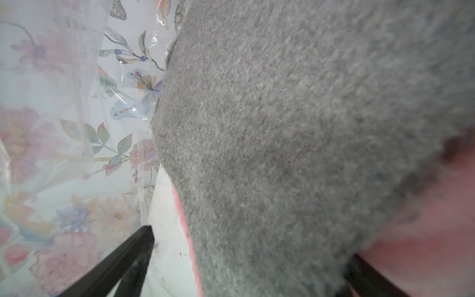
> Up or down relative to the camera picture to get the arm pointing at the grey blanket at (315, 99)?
Up.
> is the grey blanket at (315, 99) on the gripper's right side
Yes.
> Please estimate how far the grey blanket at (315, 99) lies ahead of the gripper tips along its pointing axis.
18 millimetres.
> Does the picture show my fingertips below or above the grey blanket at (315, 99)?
Below.
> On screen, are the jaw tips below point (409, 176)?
Yes.
